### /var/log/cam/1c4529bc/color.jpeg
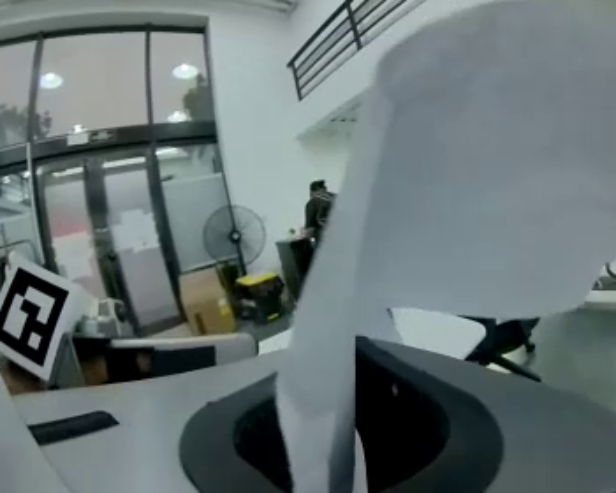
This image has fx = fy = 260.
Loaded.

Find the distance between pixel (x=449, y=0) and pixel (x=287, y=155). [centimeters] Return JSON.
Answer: {"value_cm": 300}
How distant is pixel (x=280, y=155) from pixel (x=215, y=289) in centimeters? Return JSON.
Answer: {"value_cm": 216}
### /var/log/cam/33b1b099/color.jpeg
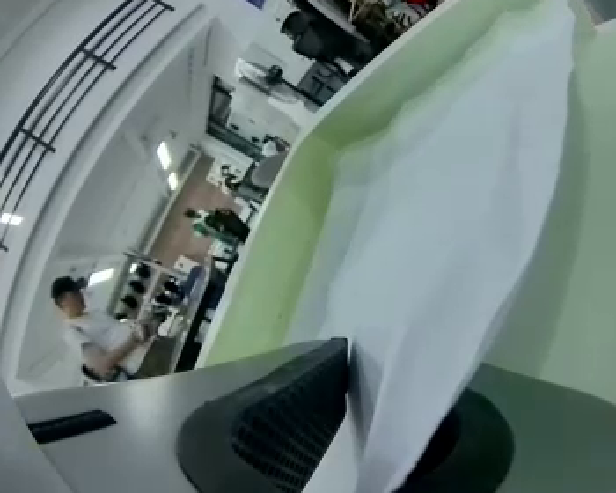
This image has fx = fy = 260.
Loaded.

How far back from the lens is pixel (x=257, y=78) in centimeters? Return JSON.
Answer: {"value_cm": 331}
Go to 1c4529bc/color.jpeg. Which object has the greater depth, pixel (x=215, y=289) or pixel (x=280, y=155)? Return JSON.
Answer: {"value": "pixel (x=280, y=155)"}
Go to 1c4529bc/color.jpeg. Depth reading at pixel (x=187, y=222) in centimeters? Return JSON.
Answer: {"value_cm": 362}
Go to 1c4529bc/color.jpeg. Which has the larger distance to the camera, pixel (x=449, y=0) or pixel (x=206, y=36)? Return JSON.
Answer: {"value": "pixel (x=206, y=36)"}
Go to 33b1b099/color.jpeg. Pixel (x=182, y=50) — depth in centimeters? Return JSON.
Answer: {"value_cm": 287}
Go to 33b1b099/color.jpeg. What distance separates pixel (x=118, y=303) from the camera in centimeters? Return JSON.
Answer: {"value_cm": 326}
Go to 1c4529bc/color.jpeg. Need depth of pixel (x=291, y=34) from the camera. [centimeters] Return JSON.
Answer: {"value_cm": 384}
